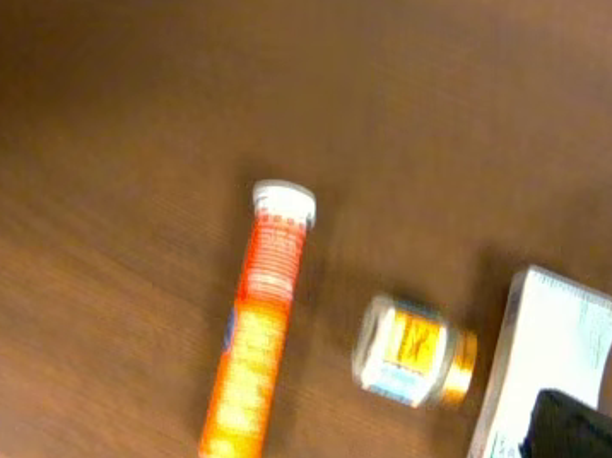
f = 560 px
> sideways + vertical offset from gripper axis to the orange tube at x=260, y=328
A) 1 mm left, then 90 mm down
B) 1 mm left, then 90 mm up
A) 1 mm left, then 90 mm down
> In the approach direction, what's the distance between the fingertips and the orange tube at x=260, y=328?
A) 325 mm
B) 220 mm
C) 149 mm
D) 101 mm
C) 149 mm
